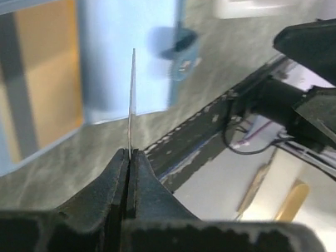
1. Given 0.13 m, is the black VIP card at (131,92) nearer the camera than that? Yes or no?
No
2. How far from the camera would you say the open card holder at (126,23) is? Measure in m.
Roughly 0.196 m.
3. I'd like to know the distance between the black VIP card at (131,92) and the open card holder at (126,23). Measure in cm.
Best guess: 4.5 cm.
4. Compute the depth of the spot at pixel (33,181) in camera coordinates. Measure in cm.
I'd estimate 22.5 cm.
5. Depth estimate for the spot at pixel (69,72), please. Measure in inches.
It's roughly 7.3 in from the lens.
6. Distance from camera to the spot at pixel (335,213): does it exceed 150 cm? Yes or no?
No
